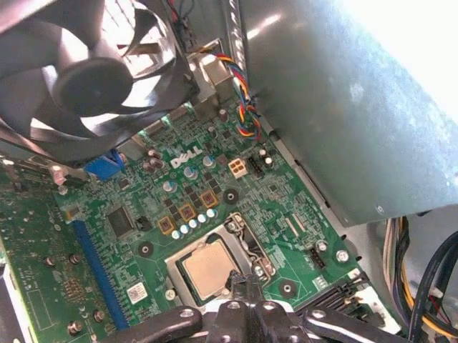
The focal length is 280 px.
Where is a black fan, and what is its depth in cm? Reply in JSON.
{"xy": [56, 82], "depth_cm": 12.3}
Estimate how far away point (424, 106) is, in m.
0.076
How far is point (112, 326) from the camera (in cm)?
19.2
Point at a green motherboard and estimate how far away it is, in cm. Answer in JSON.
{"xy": [134, 214], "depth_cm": 22.6}
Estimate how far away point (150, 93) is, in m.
0.176
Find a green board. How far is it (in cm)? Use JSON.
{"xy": [274, 199], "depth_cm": 21.4}
